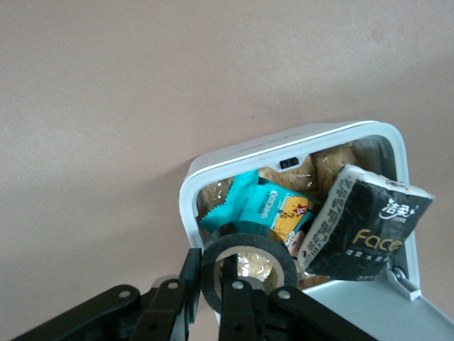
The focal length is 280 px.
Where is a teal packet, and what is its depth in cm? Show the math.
Position in the image: (256, 200)
Opposite edges: (226, 198), (304, 236)
Apparent size = sqrt((304 - 226)^2 + (236 - 198)^2) = 87 px
Real size: about 6.0 cm
Distance from the camera = focal length * real size / apparent size = 280 * 6.0 / 87 = 19.3 cm
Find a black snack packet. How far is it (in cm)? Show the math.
Position in the image: (369, 213)
Opposite edges: (337, 279), (389, 180)
Apparent size = sqrt((389 - 337)^2 + (279 - 180)^2) = 112 px
Real size: about 7.1 cm
Distance from the camera = focal length * real size / apparent size = 280 * 7.1 / 112 = 17.8 cm
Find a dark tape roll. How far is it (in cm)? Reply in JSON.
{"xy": [237, 237], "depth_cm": 14.4}
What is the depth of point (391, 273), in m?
0.203
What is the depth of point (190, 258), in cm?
14.8
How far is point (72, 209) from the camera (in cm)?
28.4
